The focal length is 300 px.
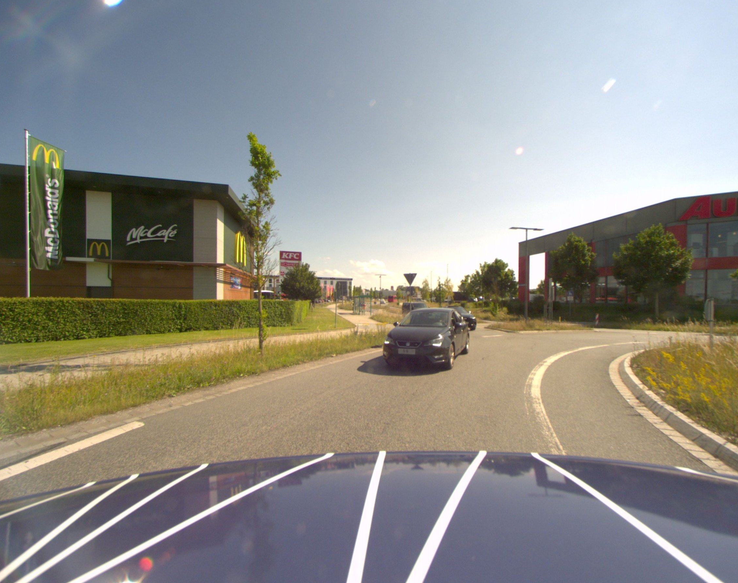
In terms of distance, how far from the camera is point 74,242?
66.8 ft

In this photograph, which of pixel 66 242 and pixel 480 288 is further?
pixel 480 288

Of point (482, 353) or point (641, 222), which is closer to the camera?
point (482, 353)

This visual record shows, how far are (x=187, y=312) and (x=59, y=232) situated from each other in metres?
9.25

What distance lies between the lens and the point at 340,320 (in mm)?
27383

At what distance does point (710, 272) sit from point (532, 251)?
2105 cm

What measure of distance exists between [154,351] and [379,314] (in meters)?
21.4

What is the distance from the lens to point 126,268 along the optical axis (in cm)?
2085

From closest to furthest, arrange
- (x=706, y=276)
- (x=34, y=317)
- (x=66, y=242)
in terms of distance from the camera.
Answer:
1. (x=34, y=317)
2. (x=66, y=242)
3. (x=706, y=276)

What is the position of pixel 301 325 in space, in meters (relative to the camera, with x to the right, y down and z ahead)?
(-4.57, 2.43, 20.77)

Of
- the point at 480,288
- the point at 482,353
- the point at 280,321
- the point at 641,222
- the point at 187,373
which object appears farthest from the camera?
the point at 480,288

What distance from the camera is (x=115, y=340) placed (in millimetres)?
12578

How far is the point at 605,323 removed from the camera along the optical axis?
26.5 m

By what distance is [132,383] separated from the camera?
19.9 ft

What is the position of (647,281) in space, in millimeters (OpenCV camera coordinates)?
(23636, -789, 23937)

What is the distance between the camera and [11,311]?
35.3ft

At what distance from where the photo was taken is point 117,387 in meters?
5.73

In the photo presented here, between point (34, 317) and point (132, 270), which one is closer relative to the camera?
point (34, 317)

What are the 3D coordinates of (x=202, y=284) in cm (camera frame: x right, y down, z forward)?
(-1170, -43, 2162)

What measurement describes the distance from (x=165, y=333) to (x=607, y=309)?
40.0 metres

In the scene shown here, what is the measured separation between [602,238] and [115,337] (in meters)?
46.8

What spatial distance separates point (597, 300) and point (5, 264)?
5494cm

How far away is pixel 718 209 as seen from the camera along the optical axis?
26.9 metres
